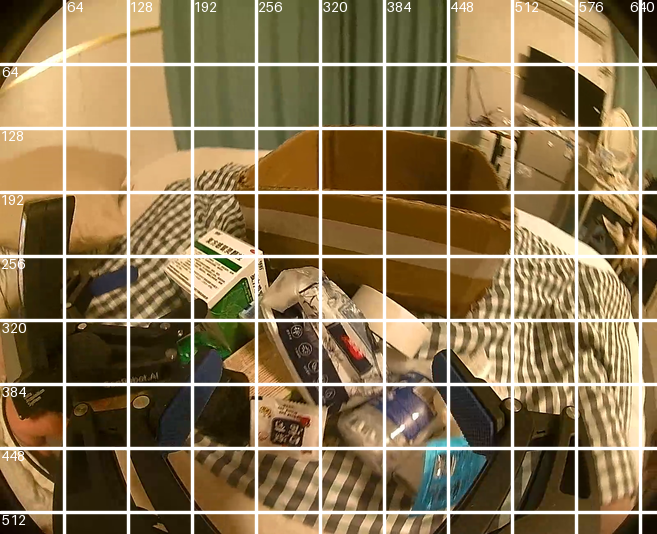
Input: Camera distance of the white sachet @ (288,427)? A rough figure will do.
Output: 19cm
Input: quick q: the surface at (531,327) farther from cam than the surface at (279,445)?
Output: yep
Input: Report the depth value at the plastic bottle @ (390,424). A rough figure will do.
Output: 17cm
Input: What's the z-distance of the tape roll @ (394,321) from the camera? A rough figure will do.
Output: 22cm
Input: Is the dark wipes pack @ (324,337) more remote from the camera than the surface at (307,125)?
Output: nope
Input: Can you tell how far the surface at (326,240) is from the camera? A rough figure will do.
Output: 25cm
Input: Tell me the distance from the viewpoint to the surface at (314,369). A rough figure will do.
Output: 20cm
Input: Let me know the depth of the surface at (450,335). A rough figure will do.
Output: 25cm
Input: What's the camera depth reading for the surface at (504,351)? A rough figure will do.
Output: 24cm
